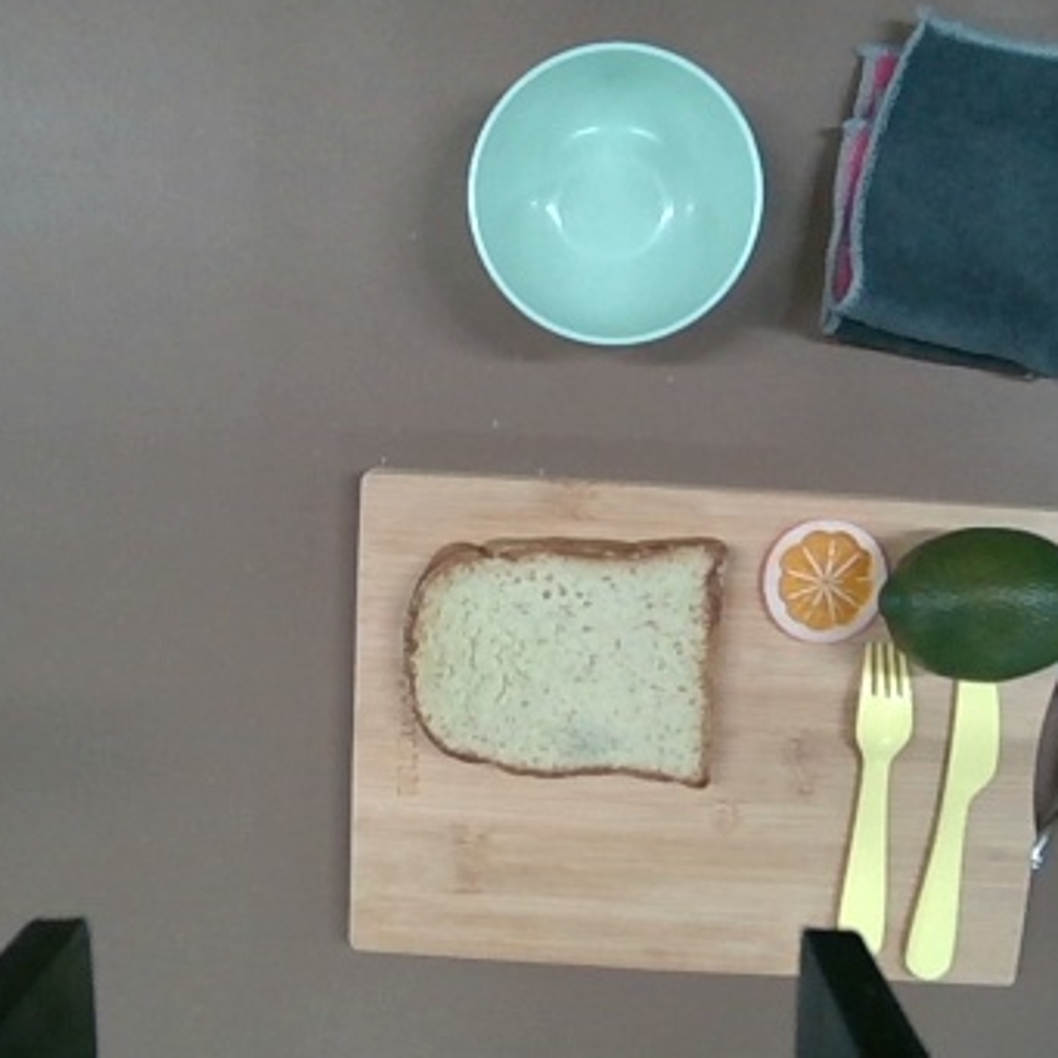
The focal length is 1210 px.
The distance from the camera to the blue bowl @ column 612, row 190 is 52.6cm.
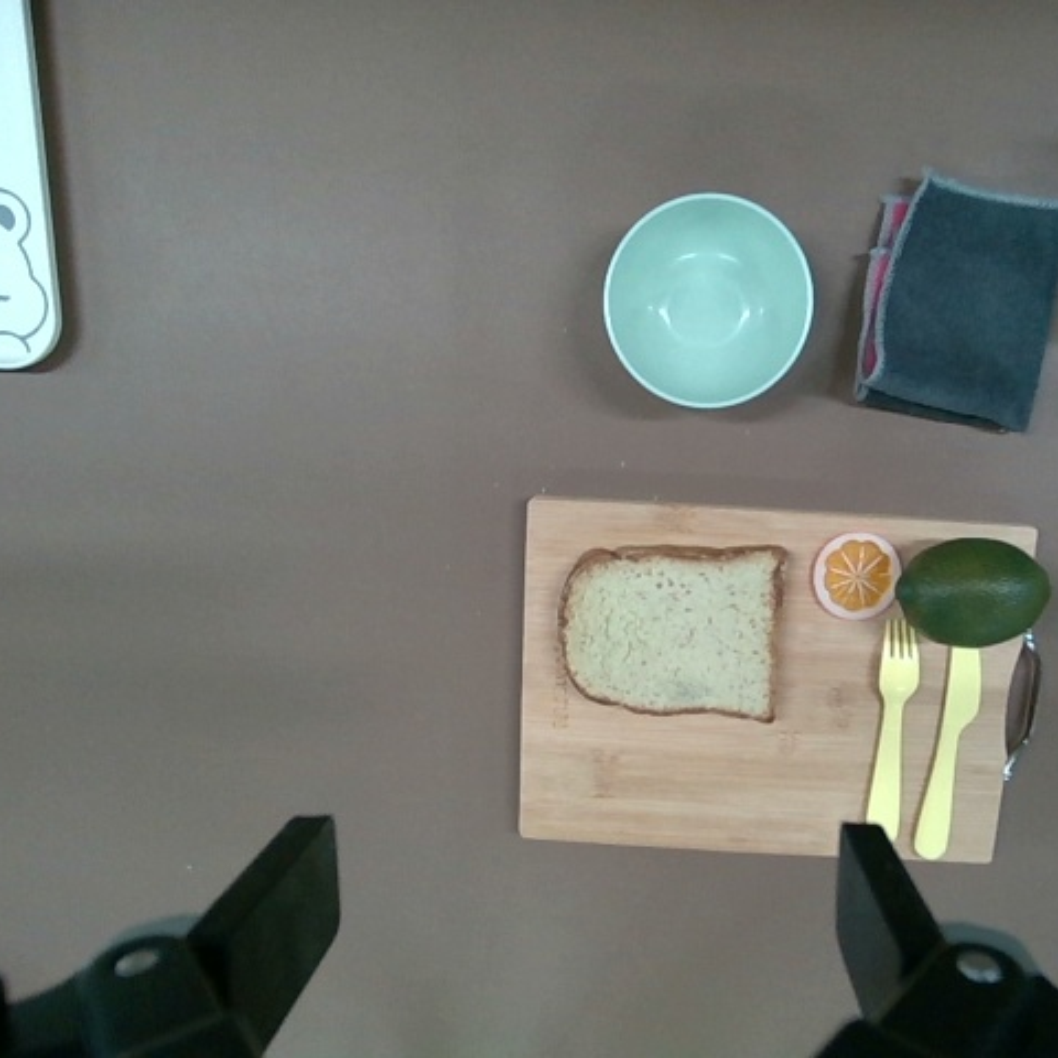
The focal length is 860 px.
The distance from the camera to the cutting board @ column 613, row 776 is 58.3cm.
